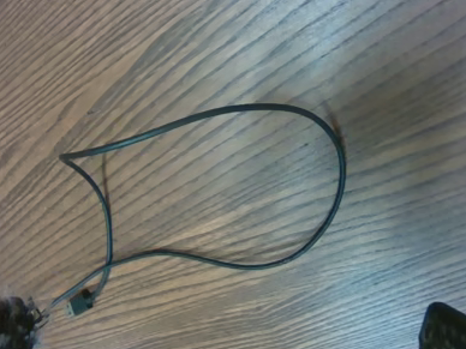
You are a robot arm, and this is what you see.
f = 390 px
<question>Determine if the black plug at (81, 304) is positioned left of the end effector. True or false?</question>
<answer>True.</answer>
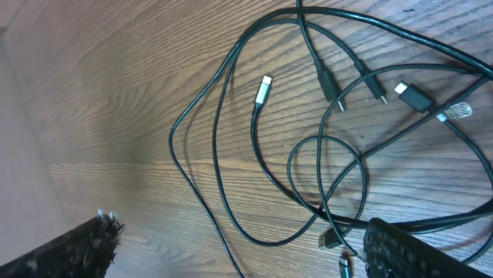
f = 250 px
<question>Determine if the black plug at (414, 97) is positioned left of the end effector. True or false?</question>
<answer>False.</answer>
